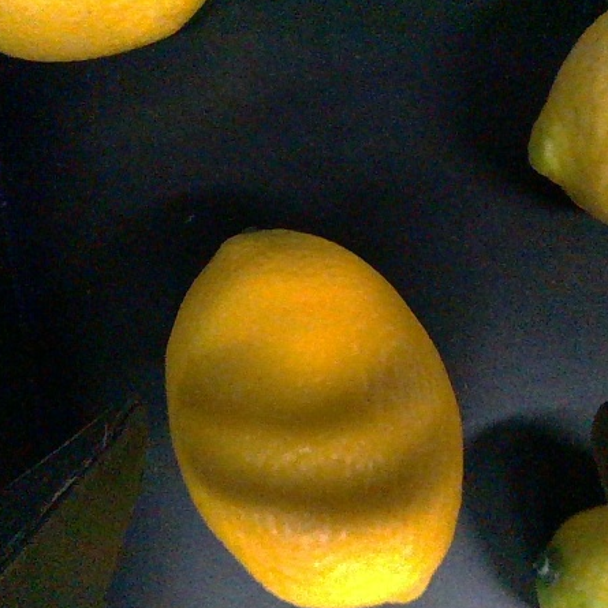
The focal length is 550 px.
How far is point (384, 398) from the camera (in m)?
0.104
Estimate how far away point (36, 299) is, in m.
0.161
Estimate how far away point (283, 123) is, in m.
0.159
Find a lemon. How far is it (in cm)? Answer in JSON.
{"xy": [312, 414], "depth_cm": 10.0}
